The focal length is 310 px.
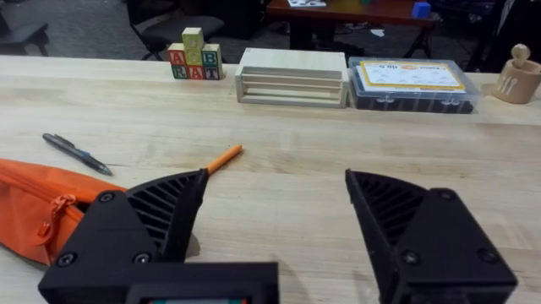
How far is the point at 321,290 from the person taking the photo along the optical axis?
28.8 cm

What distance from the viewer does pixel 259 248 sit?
1.049ft

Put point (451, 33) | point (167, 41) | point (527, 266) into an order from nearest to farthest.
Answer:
1. point (527, 266)
2. point (167, 41)
3. point (451, 33)

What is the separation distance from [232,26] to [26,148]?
2791 millimetres

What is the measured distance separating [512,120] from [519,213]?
213 mm

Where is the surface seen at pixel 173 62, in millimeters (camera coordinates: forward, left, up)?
(574, 187, 160)

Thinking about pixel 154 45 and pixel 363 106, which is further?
pixel 154 45

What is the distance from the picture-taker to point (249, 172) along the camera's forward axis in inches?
15.89

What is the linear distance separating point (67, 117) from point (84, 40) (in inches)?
120.92

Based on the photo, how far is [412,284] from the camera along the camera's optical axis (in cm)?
10.2

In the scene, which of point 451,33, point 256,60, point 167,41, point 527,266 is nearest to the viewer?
point 527,266

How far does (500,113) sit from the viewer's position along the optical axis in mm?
516

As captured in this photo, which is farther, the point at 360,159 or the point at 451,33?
the point at 451,33

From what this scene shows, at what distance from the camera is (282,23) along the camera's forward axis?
11.125 ft

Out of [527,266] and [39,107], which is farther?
[39,107]

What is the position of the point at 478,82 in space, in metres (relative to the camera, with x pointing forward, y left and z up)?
(0.598, -0.394, 0.127)

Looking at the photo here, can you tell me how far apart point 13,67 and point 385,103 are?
2.383ft

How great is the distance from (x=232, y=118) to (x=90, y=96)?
264 mm

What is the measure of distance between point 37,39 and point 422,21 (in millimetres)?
1480

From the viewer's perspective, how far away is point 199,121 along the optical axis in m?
0.490

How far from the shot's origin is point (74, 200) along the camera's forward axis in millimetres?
250

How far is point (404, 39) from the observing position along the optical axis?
3.079 m

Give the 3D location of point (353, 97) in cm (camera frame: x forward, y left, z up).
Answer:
(52.6, -13.5, 8.6)
